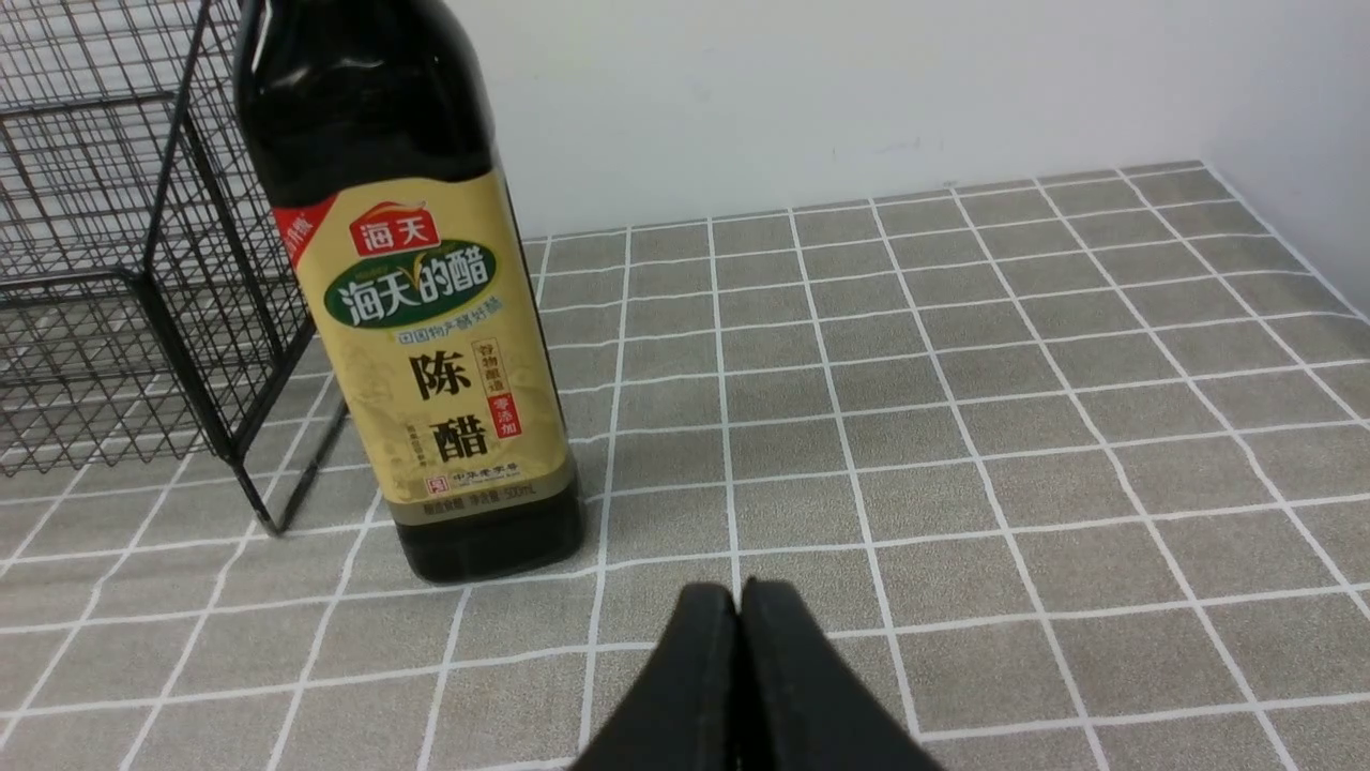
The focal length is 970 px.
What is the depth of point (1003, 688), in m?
0.30
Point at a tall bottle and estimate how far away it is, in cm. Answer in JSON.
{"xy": [417, 322], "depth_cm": 30.1}
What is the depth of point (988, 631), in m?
0.32
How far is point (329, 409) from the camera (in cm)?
45.9
